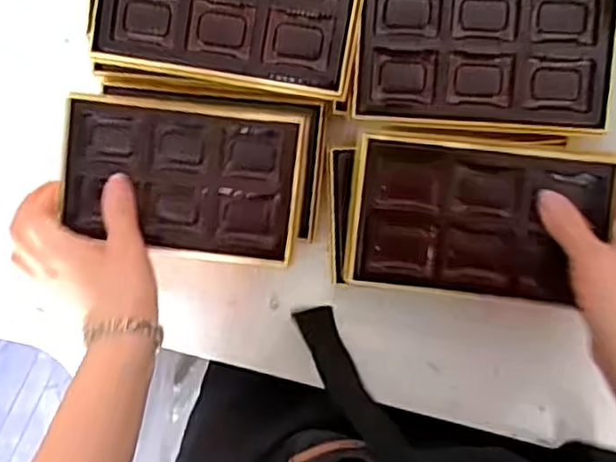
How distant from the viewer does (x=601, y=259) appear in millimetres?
418

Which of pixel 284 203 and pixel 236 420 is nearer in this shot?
pixel 284 203

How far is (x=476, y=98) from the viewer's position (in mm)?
466

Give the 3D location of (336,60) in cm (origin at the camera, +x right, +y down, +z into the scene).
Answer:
(1.7, -10.6, 43.2)

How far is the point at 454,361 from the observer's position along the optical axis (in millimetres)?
547

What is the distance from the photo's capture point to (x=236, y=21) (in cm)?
43.5

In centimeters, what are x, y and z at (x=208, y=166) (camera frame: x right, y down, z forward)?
(-6.9, -4.5, 48.3)

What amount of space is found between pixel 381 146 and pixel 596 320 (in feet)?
0.541

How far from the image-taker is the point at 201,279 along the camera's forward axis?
55.4 centimetres

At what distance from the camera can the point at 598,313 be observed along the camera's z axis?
412 millimetres

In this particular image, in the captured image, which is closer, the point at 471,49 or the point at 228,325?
the point at 471,49

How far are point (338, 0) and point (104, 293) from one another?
0.234 metres

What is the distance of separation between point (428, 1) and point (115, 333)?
29.1cm

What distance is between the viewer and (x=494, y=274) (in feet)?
1.559

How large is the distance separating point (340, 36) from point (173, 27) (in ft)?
0.348

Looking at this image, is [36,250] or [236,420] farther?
[236,420]

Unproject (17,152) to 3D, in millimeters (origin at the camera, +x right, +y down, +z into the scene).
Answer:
(-240, -65, 570)

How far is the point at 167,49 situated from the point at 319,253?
7.79 inches

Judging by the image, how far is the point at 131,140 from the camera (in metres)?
0.479

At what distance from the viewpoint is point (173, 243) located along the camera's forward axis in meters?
0.489

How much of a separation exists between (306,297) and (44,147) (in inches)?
9.71
